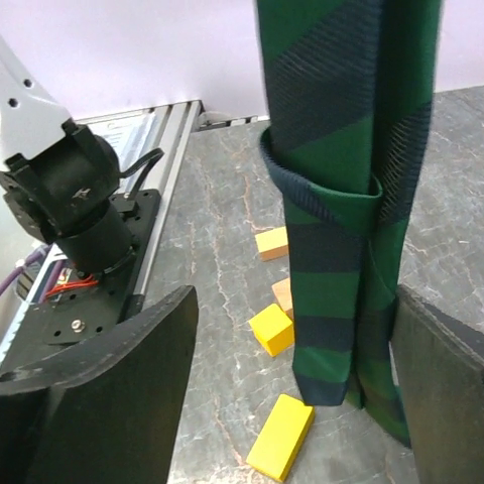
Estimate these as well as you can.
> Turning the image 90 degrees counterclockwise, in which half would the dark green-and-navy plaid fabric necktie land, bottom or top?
top
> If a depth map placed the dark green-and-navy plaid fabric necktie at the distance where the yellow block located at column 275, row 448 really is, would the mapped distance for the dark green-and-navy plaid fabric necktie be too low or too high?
too high
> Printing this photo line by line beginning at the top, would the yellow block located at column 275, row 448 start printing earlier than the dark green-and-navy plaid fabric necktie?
no
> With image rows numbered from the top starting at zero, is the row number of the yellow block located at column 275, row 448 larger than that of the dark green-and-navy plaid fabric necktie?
yes
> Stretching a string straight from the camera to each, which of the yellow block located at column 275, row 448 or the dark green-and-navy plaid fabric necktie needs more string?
the yellow block
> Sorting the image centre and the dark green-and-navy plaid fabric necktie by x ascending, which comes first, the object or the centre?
the centre
